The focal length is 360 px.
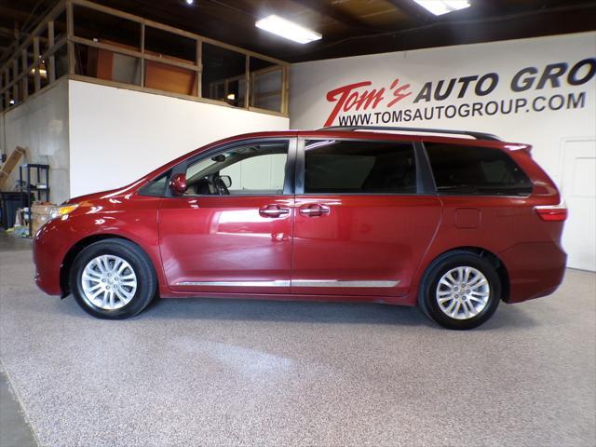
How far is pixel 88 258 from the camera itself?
2.73 metres

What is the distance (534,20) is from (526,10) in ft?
0.59

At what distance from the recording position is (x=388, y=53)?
21.0 feet

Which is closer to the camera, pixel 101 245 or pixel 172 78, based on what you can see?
pixel 101 245

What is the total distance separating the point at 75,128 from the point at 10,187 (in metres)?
4.32

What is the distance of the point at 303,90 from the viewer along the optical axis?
789cm

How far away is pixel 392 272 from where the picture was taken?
2.69 m

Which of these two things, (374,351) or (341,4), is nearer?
(374,351)

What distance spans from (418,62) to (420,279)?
474 centimetres

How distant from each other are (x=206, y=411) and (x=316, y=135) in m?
1.96

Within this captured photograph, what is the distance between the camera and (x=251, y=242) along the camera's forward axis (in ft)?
8.68

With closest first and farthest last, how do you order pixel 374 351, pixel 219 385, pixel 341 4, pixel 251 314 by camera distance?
pixel 219 385
pixel 374 351
pixel 251 314
pixel 341 4

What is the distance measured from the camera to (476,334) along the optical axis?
271 cm

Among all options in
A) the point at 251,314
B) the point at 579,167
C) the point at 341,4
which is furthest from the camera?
the point at 341,4

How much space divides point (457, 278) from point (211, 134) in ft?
17.8

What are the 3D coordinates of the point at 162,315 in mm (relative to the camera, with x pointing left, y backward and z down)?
(1098, -2932, 743)

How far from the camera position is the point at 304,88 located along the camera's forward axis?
310 inches

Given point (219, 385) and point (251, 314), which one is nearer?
point (219, 385)

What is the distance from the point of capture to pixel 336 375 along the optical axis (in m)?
2.08

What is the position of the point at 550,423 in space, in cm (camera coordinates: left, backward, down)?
(-120, -172, 95)

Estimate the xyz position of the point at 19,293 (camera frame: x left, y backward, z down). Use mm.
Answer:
(2599, -3373, 655)

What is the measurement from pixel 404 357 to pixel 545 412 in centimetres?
77

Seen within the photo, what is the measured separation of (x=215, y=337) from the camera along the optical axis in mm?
2545
